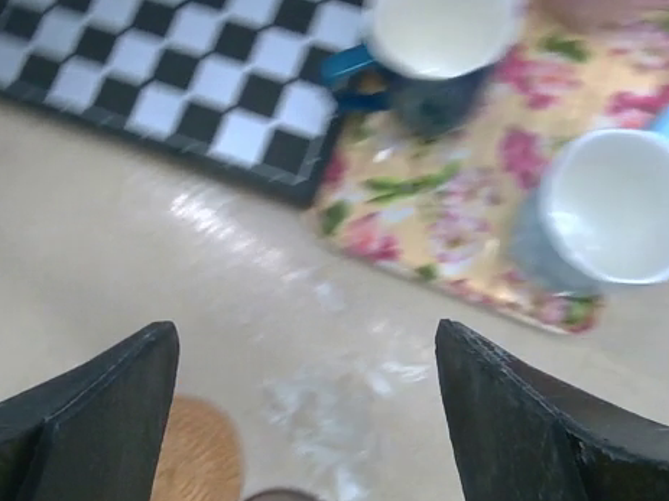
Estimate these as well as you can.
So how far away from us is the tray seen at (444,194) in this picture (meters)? It's about 0.42 m away.
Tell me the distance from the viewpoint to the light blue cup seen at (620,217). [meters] I'd say 0.34 m.
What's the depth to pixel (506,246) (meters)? Maybe 0.41 m.
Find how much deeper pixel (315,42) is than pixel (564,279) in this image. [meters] By about 0.11 m.
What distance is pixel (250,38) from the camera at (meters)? I'd estimate 0.44 m.
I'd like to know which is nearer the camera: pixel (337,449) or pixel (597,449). Pixel (597,449) sits closer.
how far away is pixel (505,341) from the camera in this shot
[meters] Approximately 0.40 m.
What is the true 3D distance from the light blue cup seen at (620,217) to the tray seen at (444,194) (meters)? 0.12 m
